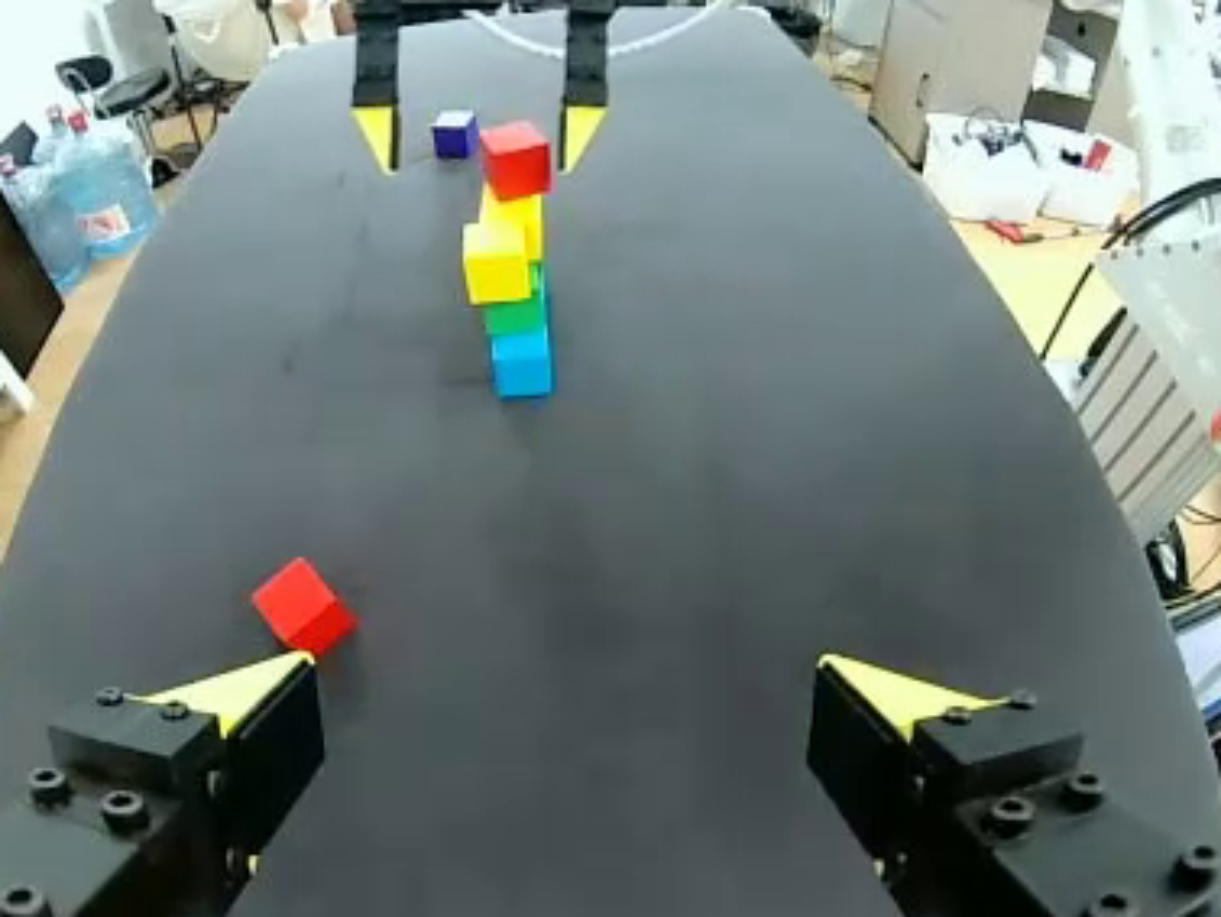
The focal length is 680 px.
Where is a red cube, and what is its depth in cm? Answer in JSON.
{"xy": [296, 597], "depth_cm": 27.8}
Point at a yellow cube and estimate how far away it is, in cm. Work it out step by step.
Position in the image: (490, 247)
Edges: (497, 221), (497, 302)
Apparent size = 302 - 221 = 81 px
Actual size: about 4.2 cm
Distance from the camera = focal length * actual size / apparent size = 680 * 4.2 / 81 = 35.3 cm
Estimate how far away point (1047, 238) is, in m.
1.776
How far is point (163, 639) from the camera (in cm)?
28.9
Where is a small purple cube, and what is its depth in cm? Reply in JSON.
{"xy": [455, 134], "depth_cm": 53.9}
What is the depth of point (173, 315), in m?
0.445
